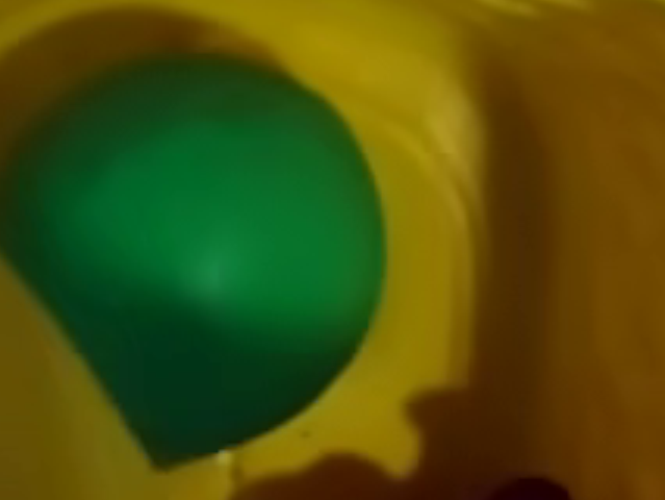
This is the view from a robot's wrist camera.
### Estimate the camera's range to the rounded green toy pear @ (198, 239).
182 millimetres

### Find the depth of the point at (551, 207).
215 millimetres

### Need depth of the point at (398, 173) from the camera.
223 millimetres

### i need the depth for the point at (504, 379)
231 millimetres

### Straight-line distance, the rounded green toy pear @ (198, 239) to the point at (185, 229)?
2 millimetres

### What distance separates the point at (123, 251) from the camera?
180 millimetres

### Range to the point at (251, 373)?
189 millimetres

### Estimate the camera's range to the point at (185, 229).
181 millimetres

